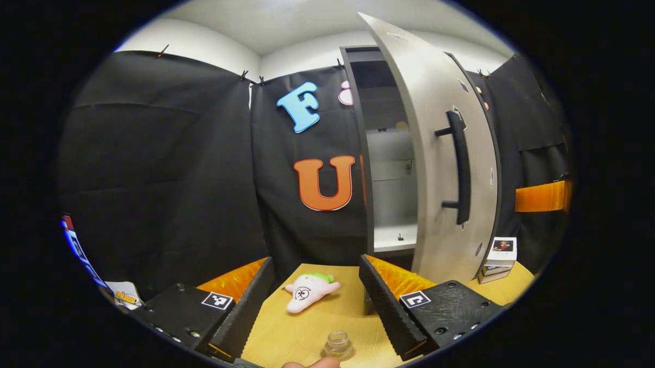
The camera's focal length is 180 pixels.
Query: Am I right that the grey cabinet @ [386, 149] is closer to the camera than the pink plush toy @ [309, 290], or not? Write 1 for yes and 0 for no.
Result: 0
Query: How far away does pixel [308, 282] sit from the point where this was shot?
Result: 51.0cm, roughly.
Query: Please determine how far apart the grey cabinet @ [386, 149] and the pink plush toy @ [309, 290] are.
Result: That's roughly 62.3cm.
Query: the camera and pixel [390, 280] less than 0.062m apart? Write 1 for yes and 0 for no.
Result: 0
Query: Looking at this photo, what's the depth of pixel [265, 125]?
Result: 86.2cm, roughly.
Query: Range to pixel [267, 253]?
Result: 88.3cm or so.
